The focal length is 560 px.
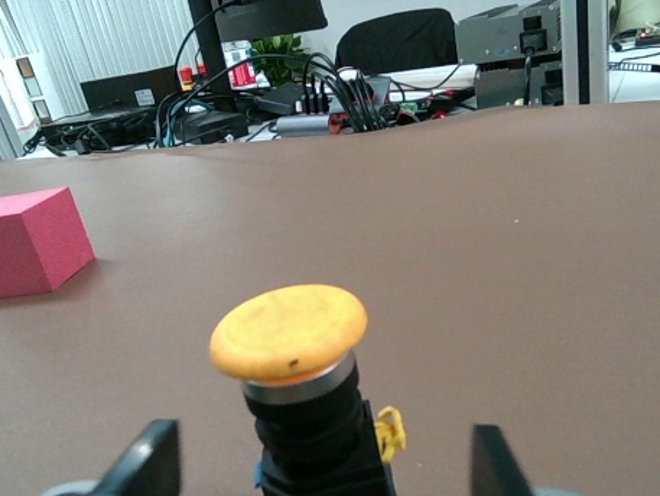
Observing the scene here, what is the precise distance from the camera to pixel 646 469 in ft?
0.526

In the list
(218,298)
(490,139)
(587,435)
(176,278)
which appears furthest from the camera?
(490,139)

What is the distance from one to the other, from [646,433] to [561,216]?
0.640ft

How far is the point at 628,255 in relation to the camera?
11.11 inches

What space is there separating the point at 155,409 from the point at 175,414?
1.1 cm

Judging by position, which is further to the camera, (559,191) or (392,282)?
(559,191)

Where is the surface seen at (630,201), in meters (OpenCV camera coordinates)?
(0.191, -0.029, 0.344)

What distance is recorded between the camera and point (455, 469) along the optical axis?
177 mm

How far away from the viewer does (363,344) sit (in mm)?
257

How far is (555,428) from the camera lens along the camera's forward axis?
183 millimetres

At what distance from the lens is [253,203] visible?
511 millimetres

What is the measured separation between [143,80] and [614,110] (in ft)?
3.053

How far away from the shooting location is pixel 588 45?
512 mm

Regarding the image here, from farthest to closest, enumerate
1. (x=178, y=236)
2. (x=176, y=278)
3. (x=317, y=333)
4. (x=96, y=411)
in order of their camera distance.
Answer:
(x=178, y=236) > (x=176, y=278) > (x=96, y=411) > (x=317, y=333)

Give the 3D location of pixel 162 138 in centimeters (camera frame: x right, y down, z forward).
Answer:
(-28.4, -18.7, 97.0)

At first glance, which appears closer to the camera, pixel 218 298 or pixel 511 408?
pixel 511 408

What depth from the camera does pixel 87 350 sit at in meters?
0.308

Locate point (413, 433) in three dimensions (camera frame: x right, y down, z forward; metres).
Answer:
(0.030, 0.065, 0.197)

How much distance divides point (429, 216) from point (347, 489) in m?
0.275

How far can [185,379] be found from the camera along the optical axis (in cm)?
26.1

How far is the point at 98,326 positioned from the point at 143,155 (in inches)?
22.97

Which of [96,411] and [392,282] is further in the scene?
[392,282]

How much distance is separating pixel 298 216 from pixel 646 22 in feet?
4.295
